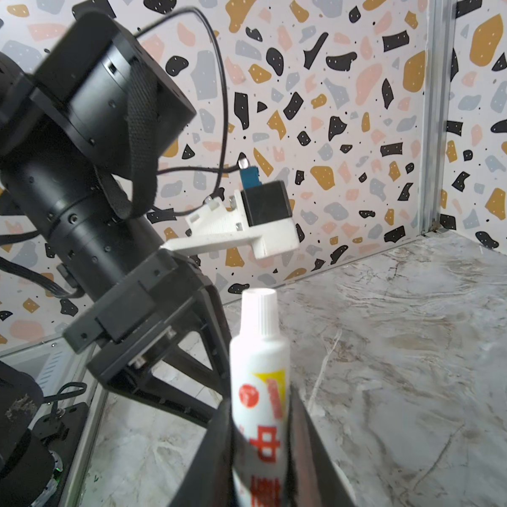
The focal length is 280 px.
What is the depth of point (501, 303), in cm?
42.0
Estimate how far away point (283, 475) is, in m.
0.077
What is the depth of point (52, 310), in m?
0.572
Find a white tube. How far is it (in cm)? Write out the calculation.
Position in the image: (260, 347)
Edge pixels: (231, 397), (288, 397)
Apparent size = 288 - 231 = 57 px
True size ~ 1.6 cm
Distance from the camera = focal length * true size / apparent size = 280 * 1.6 / 57 = 7.9 cm
